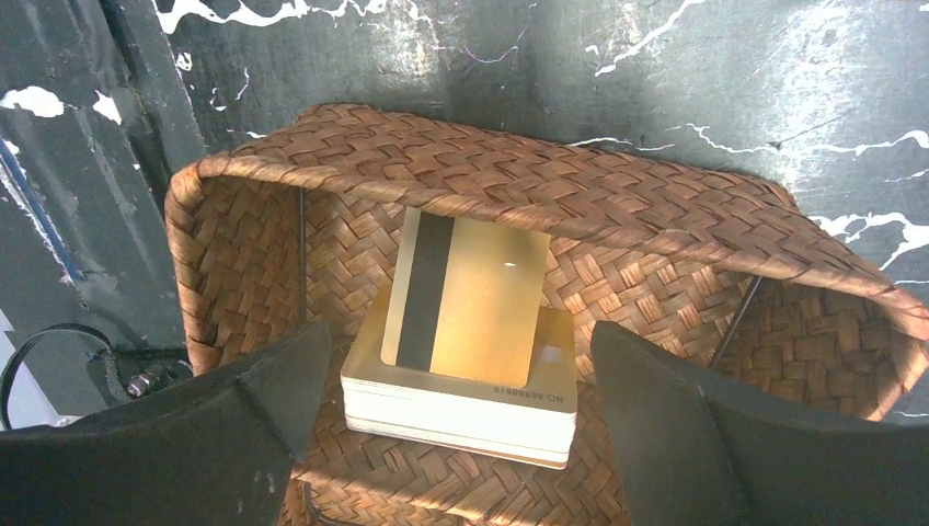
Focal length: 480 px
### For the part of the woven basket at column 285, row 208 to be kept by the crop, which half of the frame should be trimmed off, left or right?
right

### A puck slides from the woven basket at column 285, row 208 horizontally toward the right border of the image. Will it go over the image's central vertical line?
yes

